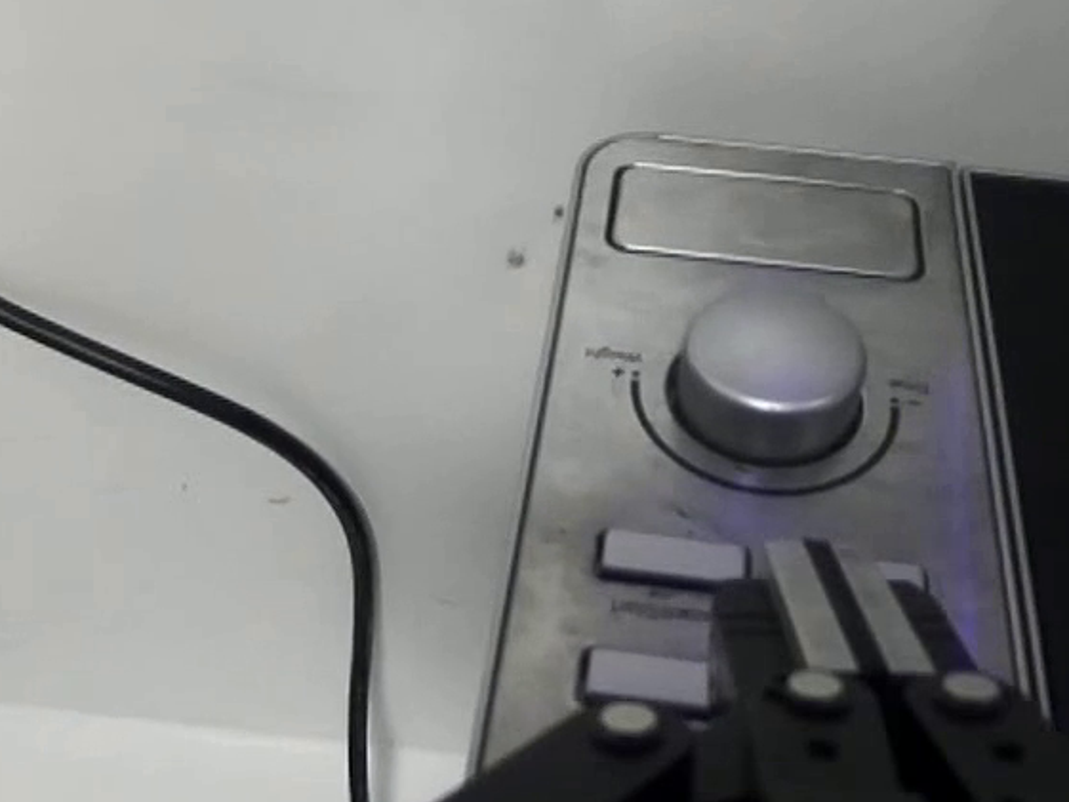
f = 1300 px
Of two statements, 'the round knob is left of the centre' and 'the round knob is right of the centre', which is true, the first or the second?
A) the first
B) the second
B
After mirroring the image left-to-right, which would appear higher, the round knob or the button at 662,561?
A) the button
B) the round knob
B
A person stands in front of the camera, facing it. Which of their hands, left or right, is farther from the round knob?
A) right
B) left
A
